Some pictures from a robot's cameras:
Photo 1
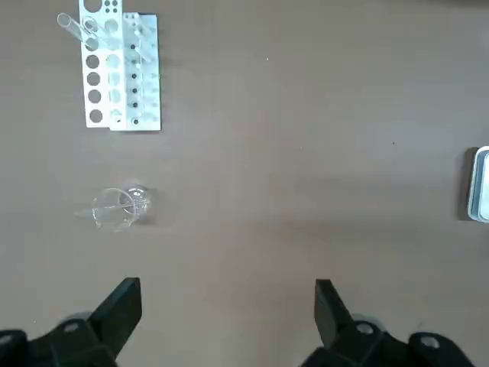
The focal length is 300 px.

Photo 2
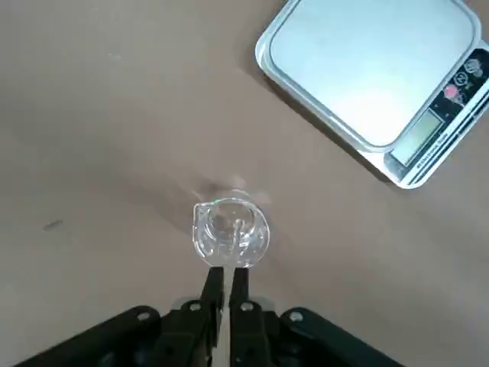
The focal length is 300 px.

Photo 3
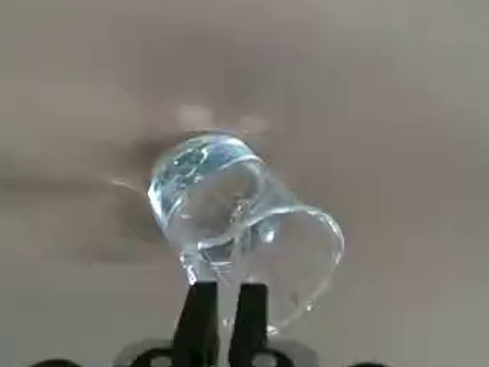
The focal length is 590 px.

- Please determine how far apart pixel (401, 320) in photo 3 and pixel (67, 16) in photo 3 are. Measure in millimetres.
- 285 mm.
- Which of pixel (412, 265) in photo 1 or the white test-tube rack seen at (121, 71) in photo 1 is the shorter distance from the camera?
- The white test-tube rack seen at (121, 71) in photo 1.
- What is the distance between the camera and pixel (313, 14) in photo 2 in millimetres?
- 244 mm.
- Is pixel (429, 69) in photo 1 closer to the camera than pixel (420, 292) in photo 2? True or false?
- False.
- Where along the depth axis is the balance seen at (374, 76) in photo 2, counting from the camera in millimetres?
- 252 mm.
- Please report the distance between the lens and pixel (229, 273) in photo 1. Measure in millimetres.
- 628 mm.
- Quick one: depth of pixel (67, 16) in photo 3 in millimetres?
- 213 mm.
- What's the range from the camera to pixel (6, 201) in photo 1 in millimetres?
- 615 mm.
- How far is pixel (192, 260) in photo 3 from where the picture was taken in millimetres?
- 242 mm.
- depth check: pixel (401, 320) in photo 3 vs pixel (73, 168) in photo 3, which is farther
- Pixel (401, 320) in photo 3.
